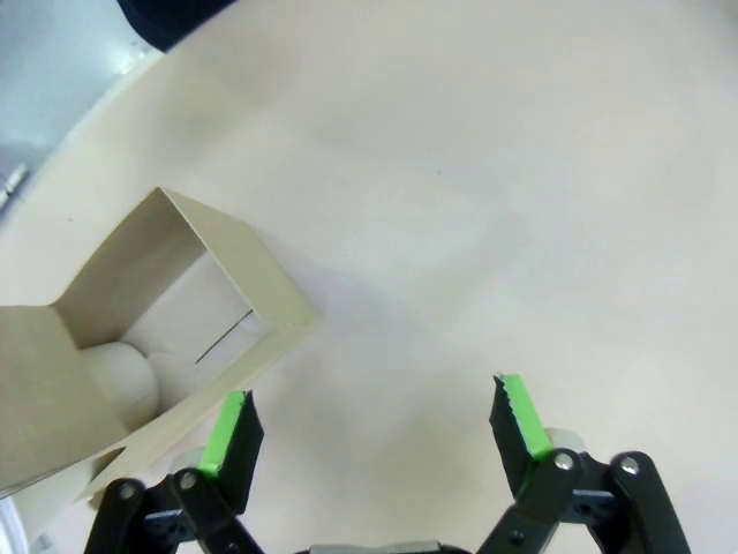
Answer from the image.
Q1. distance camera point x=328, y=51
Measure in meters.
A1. Roughly 0.255 m from the viewpoint.

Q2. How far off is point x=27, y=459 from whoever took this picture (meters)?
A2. Approximately 0.101 m.

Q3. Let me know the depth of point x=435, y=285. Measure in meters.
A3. Point x=435, y=285 sits about 0.238 m away.

